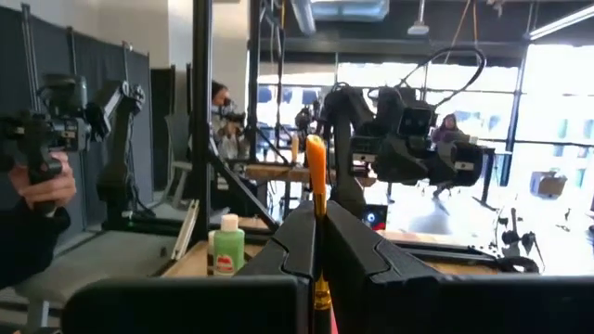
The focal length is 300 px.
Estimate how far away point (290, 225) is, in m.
0.08
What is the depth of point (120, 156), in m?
0.77
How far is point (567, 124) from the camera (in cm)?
372.3
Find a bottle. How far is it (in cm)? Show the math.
Location: (229, 236)
Edges: (214, 244), (243, 244)
Size in pixels = 243 - 214 = 29 px
Actual size ~ 4.5 cm
Distance from the camera = focal length * actual size / size in pixels = 300 * 4.5 / 29 = 46.6 cm
